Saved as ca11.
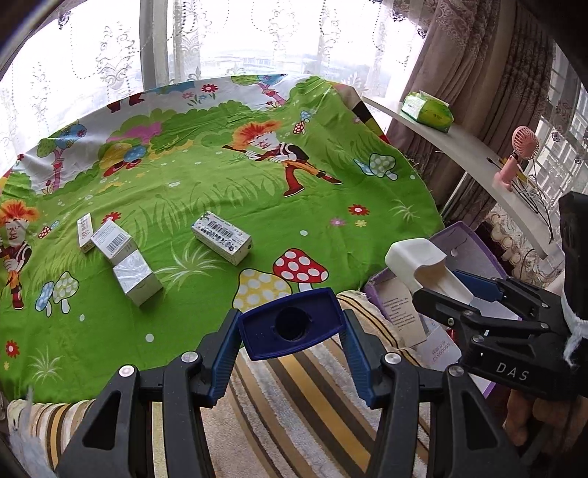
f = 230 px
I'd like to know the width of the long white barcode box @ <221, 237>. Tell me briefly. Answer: Approximately 37mm.
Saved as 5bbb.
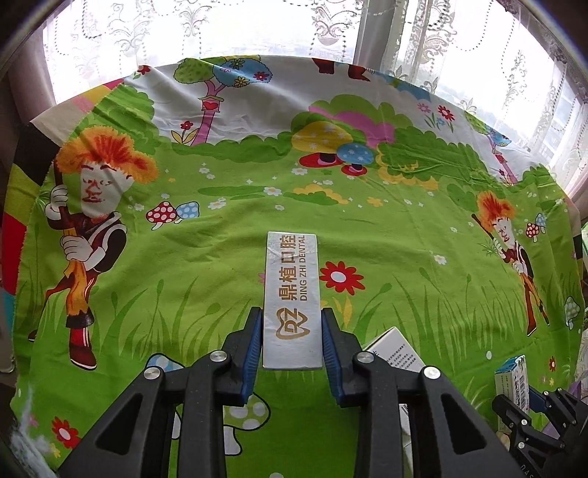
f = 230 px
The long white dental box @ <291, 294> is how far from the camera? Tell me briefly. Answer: 117mm from the camera.
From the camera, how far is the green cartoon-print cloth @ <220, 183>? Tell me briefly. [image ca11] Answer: Somewhere near 347mm.
